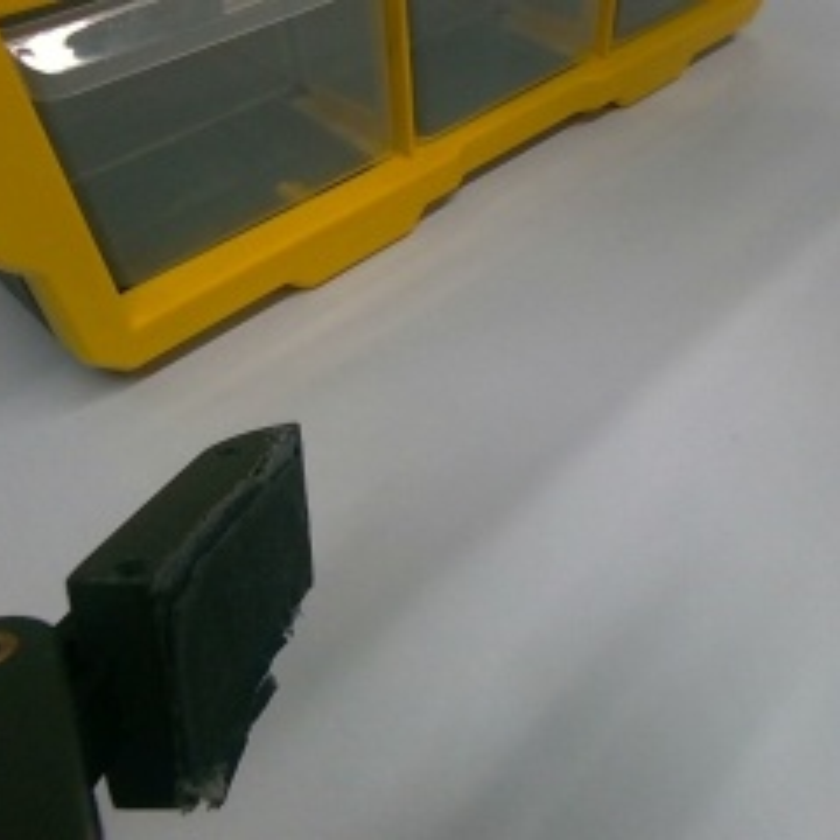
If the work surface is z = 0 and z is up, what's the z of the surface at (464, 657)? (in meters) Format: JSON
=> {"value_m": 0.000}
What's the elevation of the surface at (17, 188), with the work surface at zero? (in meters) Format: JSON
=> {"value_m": 0.075}
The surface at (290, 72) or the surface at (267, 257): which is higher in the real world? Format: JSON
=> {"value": "surface at (290, 72)"}
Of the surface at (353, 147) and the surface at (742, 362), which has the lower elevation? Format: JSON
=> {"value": "surface at (742, 362)"}
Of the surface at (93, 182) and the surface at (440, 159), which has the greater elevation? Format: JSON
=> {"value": "surface at (93, 182)"}
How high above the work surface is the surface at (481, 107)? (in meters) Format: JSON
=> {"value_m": 0.028}
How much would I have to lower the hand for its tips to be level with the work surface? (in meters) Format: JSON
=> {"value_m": 0.095}
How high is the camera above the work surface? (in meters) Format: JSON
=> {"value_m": 0.187}
